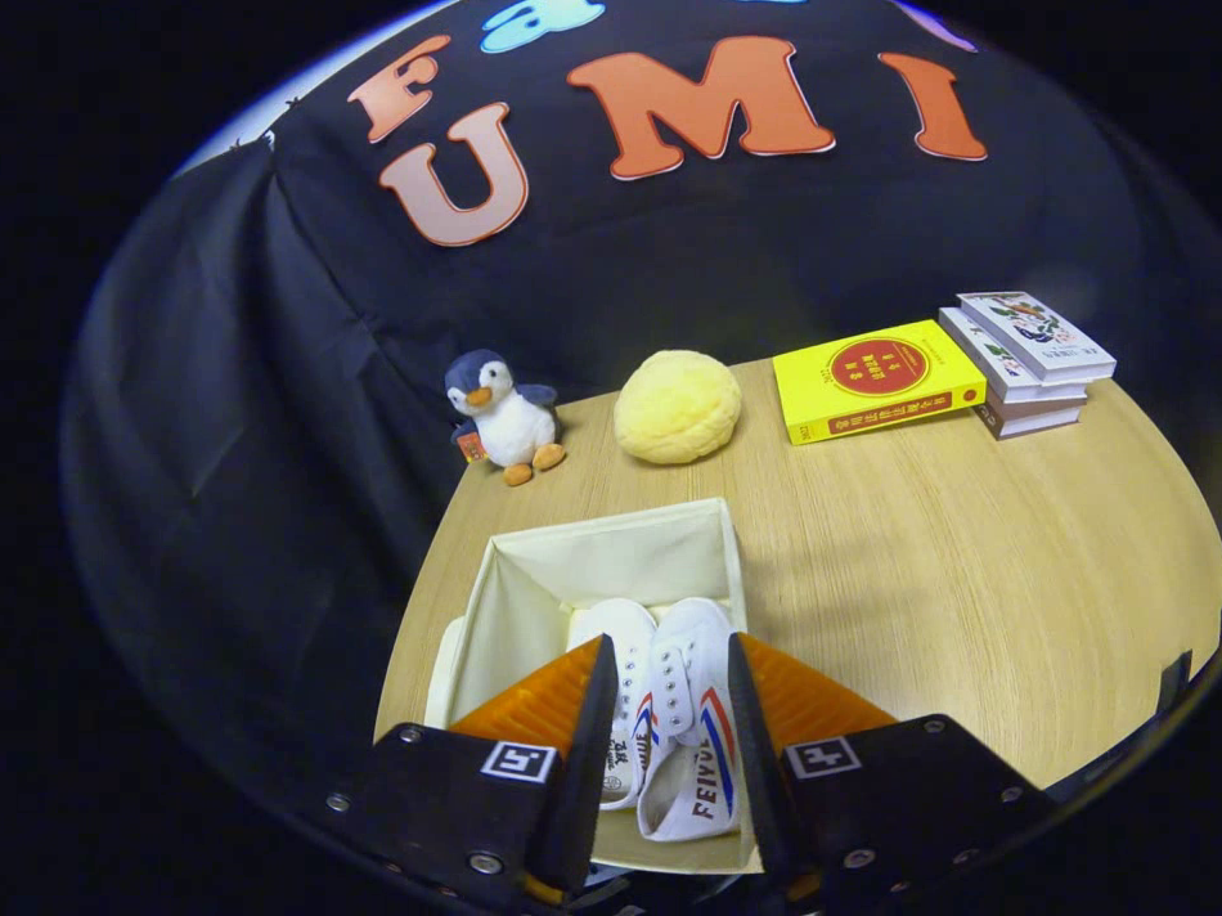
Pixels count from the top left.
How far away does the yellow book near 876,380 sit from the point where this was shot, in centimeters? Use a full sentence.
From where the picture was taken, the yellow book near 876,380 is about 47 cm away.
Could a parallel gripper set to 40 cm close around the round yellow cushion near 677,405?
Yes.
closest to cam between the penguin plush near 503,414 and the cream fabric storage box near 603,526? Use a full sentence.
Between the cream fabric storage box near 603,526 and the penguin plush near 503,414, the nearer to the camera turns out to be the cream fabric storage box.
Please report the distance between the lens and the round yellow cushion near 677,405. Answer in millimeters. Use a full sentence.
The round yellow cushion near 677,405 lies at roughly 484 mm from the camera.
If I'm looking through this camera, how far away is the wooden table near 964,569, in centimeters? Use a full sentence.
The camera is separated from the wooden table near 964,569 by 32 cm.
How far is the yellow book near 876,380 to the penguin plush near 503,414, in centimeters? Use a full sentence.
As the crow flies, the yellow book near 876,380 to the penguin plush near 503,414 is 51 cm.
